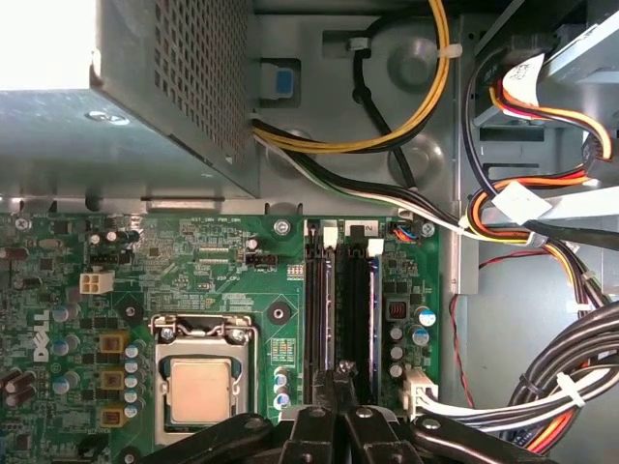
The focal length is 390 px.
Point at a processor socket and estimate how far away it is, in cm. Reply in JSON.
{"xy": [199, 388], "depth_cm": 18.7}
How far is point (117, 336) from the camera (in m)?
0.186
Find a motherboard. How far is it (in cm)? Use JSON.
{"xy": [58, 272], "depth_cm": 19.4}
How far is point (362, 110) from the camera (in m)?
0.203
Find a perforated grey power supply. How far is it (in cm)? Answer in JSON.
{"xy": [146, 96], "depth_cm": 6.7}
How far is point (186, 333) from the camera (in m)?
0.189
